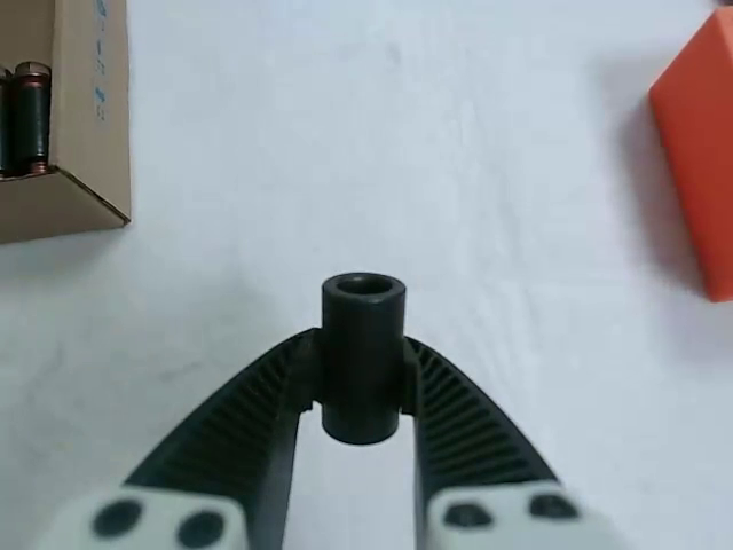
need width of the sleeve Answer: 21 mm.
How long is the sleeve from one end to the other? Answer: 44 mm.
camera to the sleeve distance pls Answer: 120 mm.
